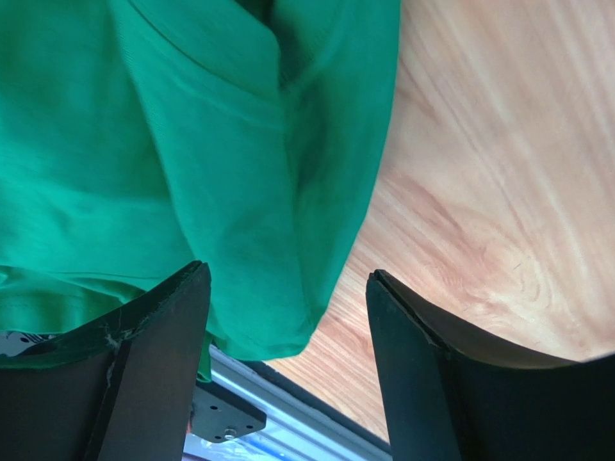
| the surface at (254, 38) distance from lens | 145 mm |
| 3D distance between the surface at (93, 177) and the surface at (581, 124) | 214 mm |
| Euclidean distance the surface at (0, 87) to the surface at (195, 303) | 129 mm |
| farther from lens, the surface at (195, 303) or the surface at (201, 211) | the surface at (201, 211) |
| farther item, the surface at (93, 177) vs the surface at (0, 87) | the surface at (93, 177) |
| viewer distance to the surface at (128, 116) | 178 mm |
